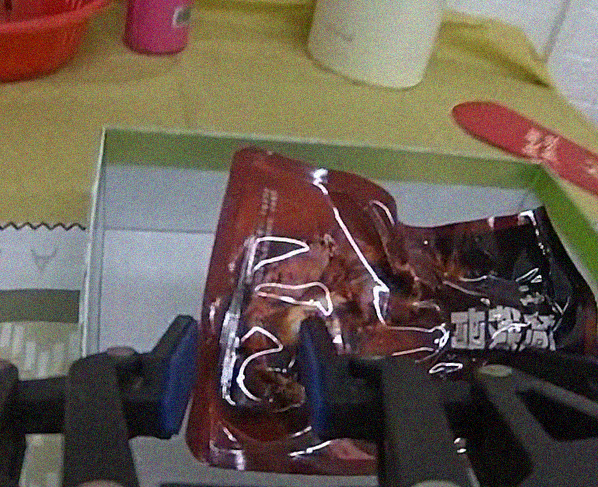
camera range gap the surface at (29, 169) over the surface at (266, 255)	17cm
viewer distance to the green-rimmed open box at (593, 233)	31cm
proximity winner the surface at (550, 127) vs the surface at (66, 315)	The surface at (66, 315)
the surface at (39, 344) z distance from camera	25cm
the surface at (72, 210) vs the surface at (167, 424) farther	The surface at (72, 210)
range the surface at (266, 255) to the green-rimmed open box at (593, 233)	23cm
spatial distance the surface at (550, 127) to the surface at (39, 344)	56cm
